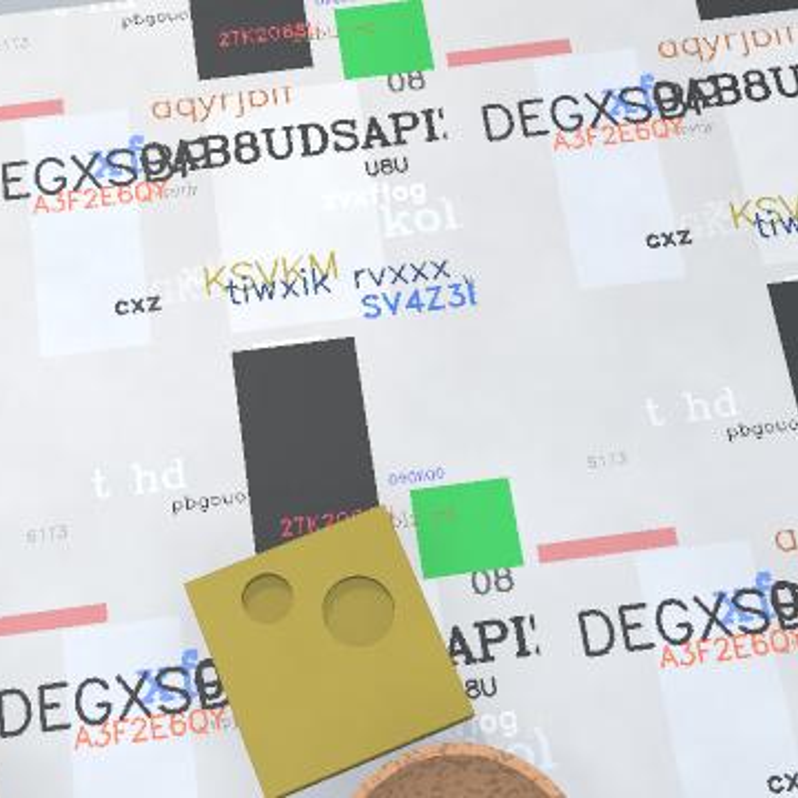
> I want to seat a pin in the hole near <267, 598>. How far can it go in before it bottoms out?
0.7cm.
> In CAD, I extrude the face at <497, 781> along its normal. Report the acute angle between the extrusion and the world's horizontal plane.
27°.
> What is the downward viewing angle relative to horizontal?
71°.
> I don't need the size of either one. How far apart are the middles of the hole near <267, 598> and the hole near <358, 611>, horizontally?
3.9cm.
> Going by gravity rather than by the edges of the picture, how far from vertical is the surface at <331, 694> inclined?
90°.
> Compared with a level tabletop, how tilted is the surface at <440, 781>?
58°.
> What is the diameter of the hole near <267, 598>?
2.2cm.
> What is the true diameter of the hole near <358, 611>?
3.1cm.
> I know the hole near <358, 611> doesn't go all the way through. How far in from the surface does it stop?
0.6cm.
